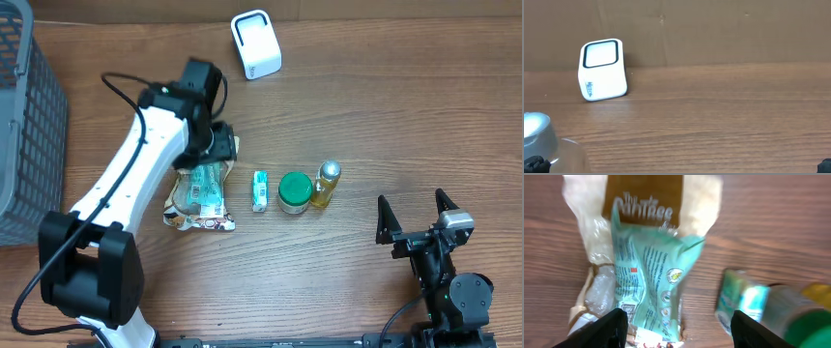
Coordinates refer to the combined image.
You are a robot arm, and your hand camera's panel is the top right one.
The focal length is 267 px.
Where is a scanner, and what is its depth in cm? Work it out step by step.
Location: (603, 70)
Edge pixels: (578, 72), (624, 67)
Size in the image = √((624 - 578)² + (72 - 67)²) = 46 px
Physical size ≈ 8.9 cm
Depth = focal length × physical size / size in the image = 267 × 8.9 / 46 = 51.7 cm
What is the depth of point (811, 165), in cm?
32.6
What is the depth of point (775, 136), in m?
0.382
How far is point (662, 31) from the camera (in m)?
0.619
